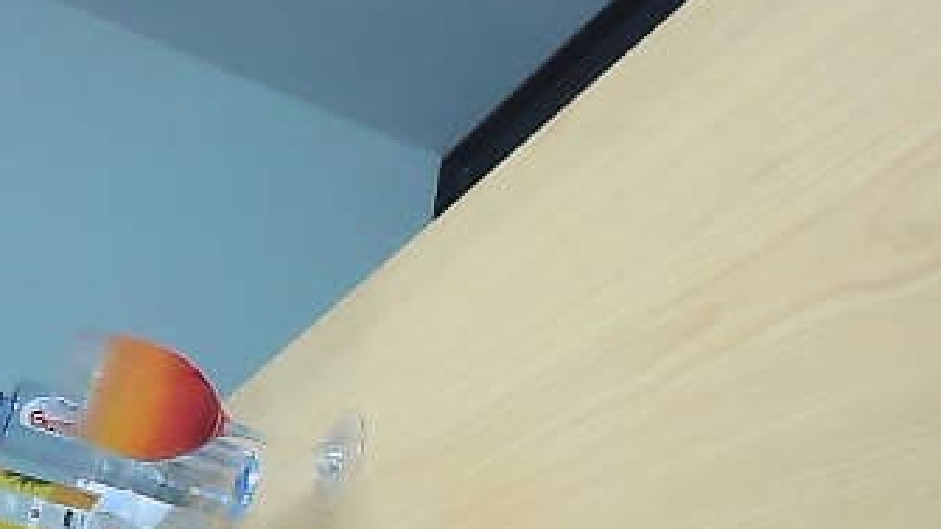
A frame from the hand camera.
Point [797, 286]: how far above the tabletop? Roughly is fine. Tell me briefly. Its height is 0 centimetres.
